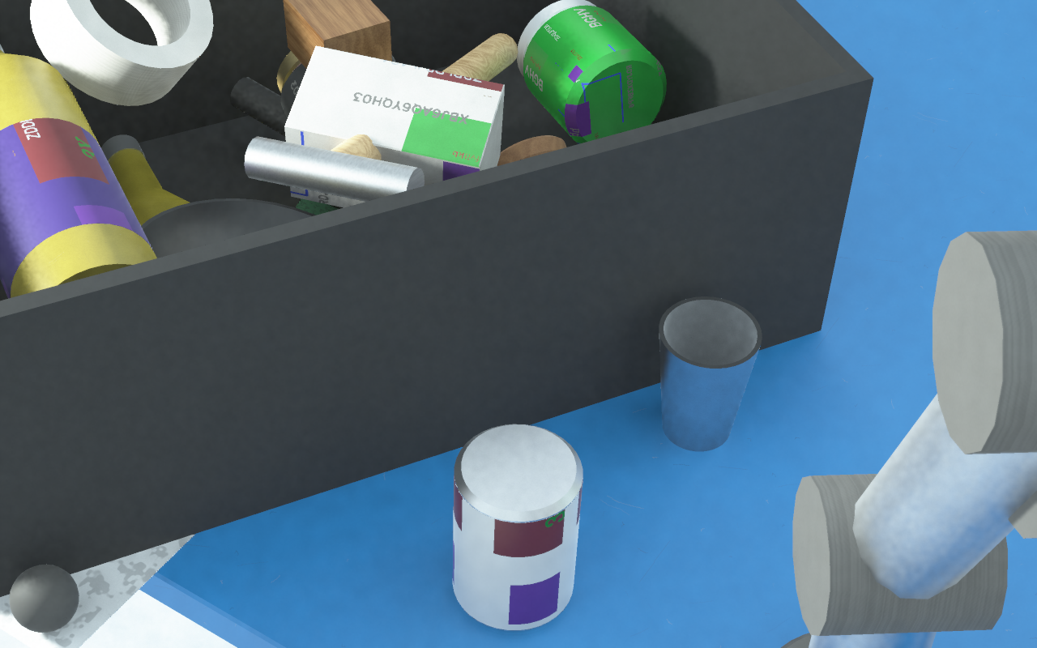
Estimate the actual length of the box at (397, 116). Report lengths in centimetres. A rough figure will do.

14 cm

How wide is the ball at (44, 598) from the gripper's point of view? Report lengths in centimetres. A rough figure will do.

4 cm

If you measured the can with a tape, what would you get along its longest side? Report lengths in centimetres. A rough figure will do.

13 cm

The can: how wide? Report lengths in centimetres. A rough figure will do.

7 cm

